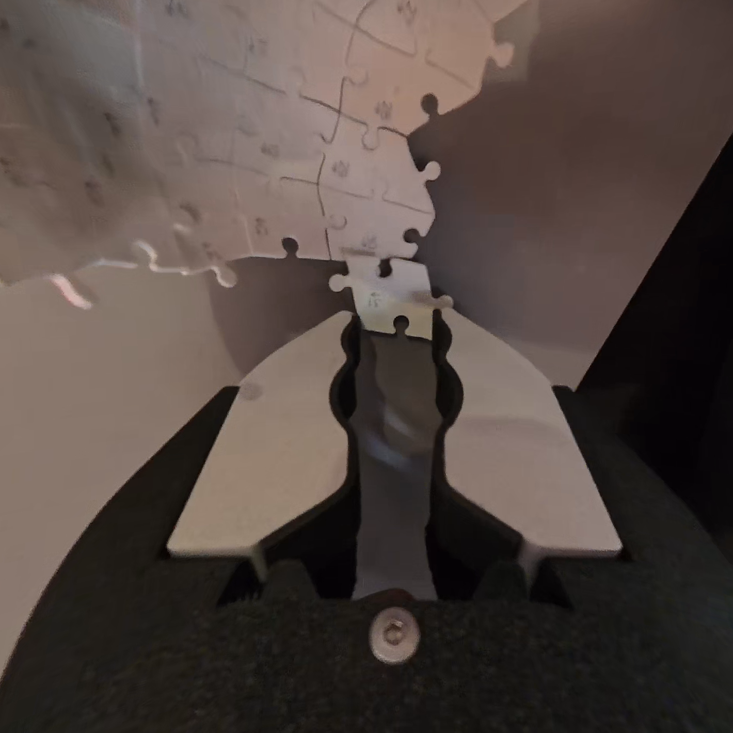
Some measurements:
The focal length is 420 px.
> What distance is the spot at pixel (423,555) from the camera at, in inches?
About 6.3 in
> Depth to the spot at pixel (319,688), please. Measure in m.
About 0.047 m
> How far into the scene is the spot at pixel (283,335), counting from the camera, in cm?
About 15.1 cm
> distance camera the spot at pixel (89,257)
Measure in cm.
About 8.7 cm
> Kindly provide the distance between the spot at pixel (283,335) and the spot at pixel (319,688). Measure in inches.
About 4.6 in
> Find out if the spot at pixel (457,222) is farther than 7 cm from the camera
Yes
